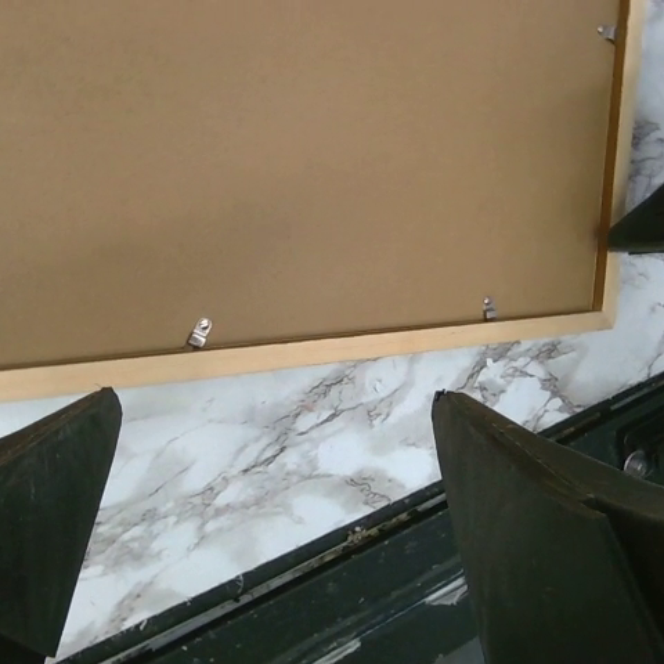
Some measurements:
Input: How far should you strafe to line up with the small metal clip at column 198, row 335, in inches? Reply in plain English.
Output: Estimate: 2.0 in left.
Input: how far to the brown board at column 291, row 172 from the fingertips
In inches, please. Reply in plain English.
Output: Distance is 7.6 in.
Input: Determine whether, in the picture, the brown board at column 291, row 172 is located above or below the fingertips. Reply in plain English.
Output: The brown board at column 291, row 172 appears above the fingertips in the picture.
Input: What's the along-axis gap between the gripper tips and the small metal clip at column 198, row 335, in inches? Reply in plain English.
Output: Something like 4.4 in.
